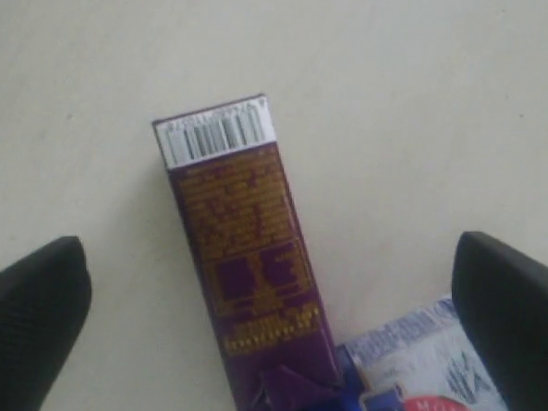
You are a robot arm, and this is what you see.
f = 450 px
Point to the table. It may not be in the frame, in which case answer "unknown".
(423,91)
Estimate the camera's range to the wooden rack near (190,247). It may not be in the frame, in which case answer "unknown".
unknown
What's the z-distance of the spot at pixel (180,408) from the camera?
182 mm
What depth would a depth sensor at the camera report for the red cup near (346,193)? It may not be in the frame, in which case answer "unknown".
unknown
